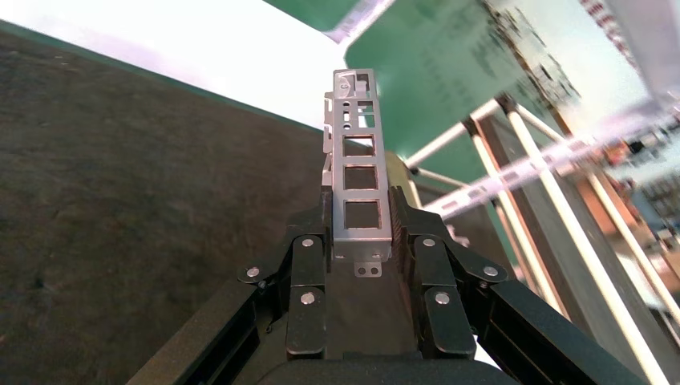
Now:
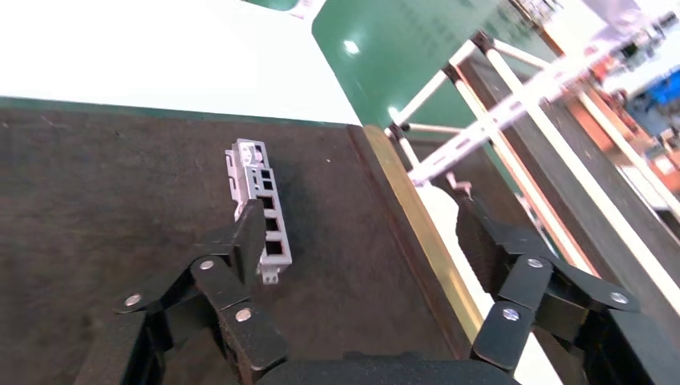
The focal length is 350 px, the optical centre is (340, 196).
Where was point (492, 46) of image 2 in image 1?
[515, 109]
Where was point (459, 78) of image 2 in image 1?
[477, 133]
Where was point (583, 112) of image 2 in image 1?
[590, 193]
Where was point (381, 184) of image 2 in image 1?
hidden
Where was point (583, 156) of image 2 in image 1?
[587, 234]
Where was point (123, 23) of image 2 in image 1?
out of view
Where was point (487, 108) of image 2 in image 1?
[500, 166]
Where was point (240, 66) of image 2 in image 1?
[268, 63]
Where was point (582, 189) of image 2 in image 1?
[583, 267]
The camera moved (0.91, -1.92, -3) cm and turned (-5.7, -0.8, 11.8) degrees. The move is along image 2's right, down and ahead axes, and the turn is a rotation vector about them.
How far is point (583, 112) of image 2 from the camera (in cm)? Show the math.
Match in image 1: (590, 193)
Lens distortion: small
With the camera's turn undone = (590, 193) rotated by (5.7, 0.8, -11.8) degrees = (591, 105)
Disparity in x = 591 − 583 = 8 px, too small to triangulate
Depth by eye ≈ 134.9 cm
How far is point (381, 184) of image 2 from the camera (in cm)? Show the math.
Match in image 1: hidden, so can't triangulate
Depth by eye ≈ 41.3 cm
